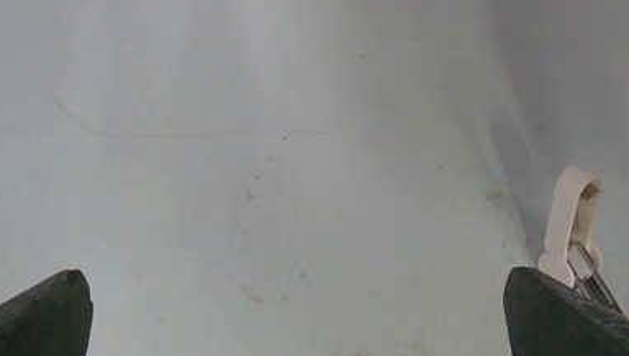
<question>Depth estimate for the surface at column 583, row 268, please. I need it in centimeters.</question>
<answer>42.4 cm</answer>
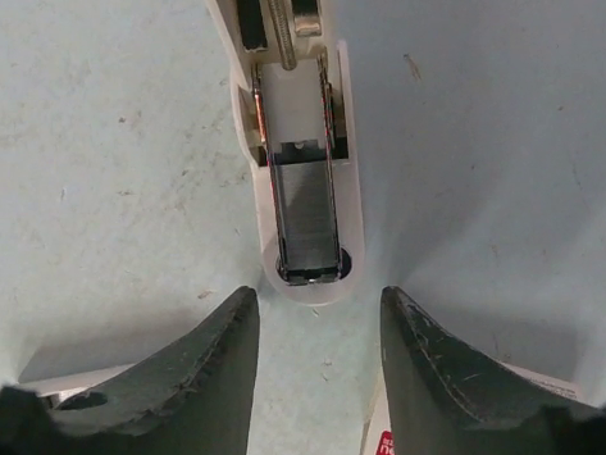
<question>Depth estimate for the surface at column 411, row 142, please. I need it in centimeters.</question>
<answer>14.6 cm</answer>
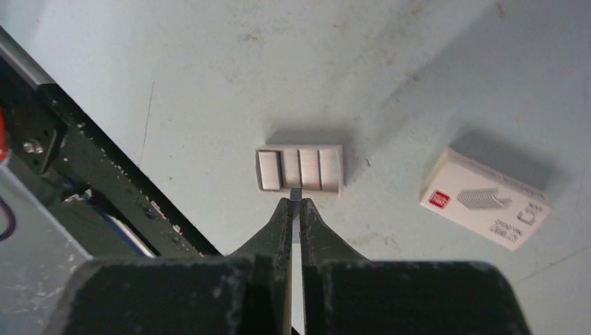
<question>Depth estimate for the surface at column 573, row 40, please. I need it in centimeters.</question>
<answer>13.4 cm</answer>
